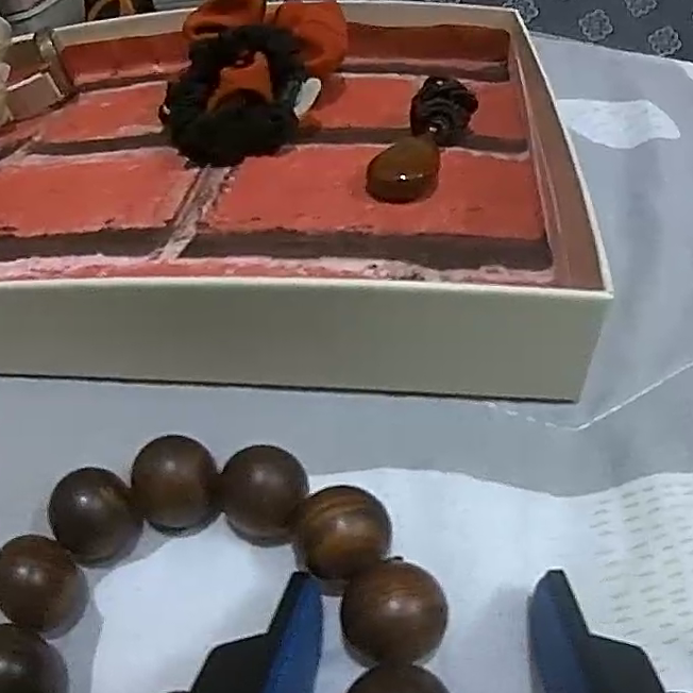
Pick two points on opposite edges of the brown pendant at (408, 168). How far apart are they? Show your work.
Physical span ≈ 2.4 cm
Endpoints: (367, 168), (438, 168)
Span in pixels = 438 - 367 = 71 px
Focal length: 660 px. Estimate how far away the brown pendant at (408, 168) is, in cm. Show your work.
Distance = focal length × physical span / span in pixels = 660 × 2.4 / 71 = 22.3 cm
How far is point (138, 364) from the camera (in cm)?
15.4
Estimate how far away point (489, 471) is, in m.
0.147
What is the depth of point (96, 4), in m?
2.379
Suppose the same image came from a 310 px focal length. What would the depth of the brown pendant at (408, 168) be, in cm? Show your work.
Distance = focal length × physical span / span in pixels = 310 × 2.4 / 71 = 10.5 cm
